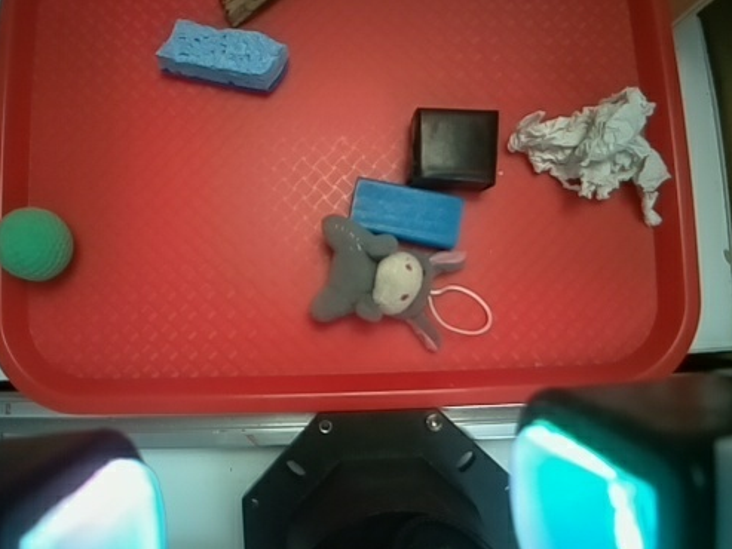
Q1. Set the gripper width for the blue sponge: how wide is it?
A1. I'd say 3.0 centimetres.

Q2. Estimate the physical length of the blue sponge from the picture.
A2. 6.8 centimetres or so.

